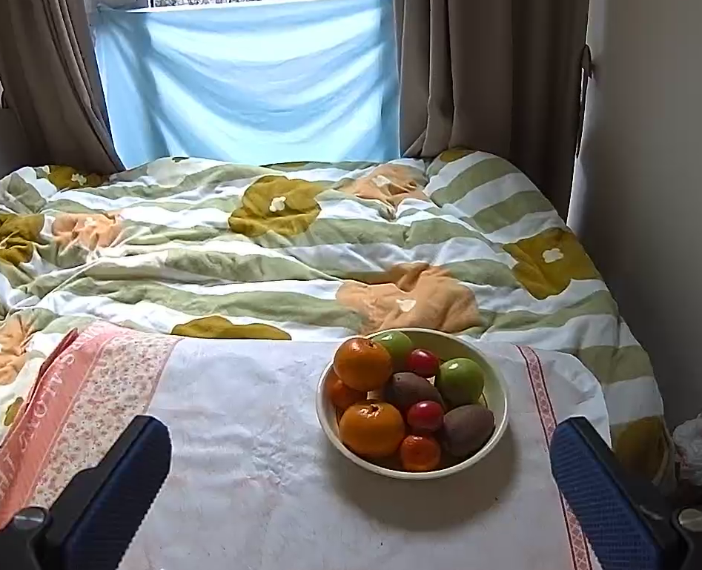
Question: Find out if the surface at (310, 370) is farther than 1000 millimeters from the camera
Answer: No.

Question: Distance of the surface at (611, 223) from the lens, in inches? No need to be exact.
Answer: 47 inches.

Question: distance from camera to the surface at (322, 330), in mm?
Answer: 842 millimeters.

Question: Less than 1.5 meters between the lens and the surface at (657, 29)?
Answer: Yes.

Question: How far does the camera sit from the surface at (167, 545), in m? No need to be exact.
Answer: 0.35 meters.

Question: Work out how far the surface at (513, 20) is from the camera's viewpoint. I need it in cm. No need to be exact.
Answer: 116 centimeters.

